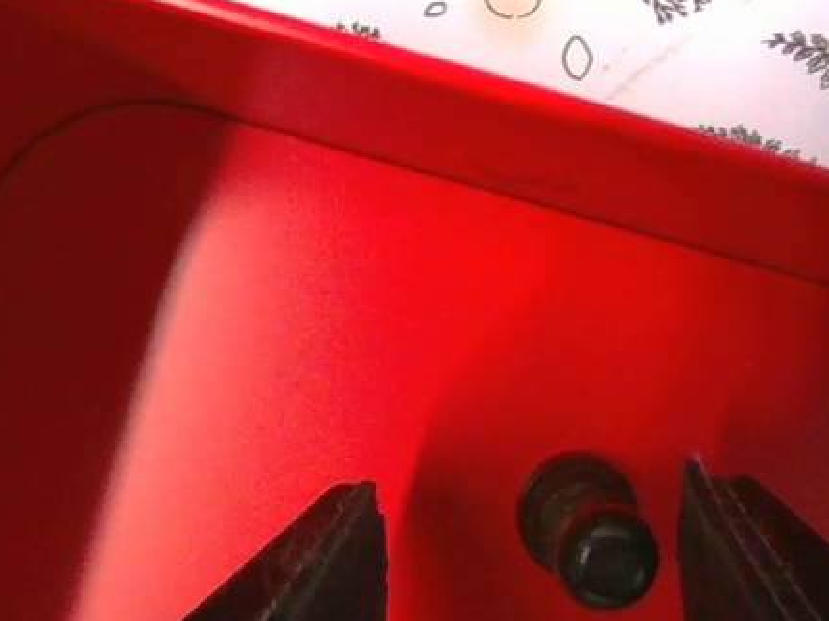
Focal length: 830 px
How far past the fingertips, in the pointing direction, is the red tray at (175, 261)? 0.025m
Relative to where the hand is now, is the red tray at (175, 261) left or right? left
